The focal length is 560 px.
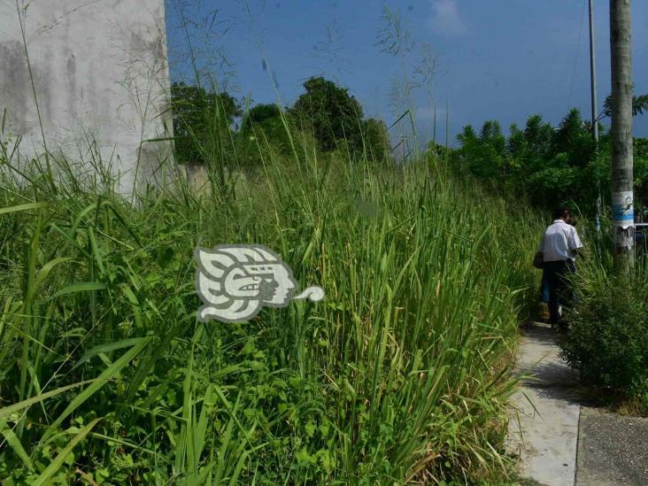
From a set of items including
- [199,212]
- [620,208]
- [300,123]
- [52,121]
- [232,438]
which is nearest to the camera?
[232,438]

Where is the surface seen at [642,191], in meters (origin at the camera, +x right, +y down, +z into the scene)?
(6.12, -0.99, 10.85)

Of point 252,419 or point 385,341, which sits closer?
point 252,419

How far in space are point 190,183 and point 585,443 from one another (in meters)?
2.80

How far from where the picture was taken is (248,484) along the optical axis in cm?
199

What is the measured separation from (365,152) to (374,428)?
1455 millimetres

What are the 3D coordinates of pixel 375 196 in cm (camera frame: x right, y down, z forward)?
(28, -25, 302)

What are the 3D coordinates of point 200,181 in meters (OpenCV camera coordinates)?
(-0.60, -0.30, 2.74)

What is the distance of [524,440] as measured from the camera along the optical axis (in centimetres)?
343

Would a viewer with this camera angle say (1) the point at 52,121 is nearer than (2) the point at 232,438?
No

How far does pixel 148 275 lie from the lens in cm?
197

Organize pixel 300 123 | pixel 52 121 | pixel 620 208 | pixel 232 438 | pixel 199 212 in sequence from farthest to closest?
pixel 52 121 > pixel 620 208 > pixel 300 123 > pixel 199 212 > pixel 232 438

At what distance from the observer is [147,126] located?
138 inches

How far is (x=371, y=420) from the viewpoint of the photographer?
2.34m

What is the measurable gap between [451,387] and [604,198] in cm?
694

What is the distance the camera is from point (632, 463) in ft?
10.4

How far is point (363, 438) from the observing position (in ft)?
7.49

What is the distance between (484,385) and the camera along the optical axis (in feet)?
9.64

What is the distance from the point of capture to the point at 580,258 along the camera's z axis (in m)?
5.34

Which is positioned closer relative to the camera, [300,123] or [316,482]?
[316,482]

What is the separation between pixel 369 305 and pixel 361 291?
108 mm

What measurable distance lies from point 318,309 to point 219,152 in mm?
805

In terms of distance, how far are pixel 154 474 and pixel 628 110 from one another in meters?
5.04
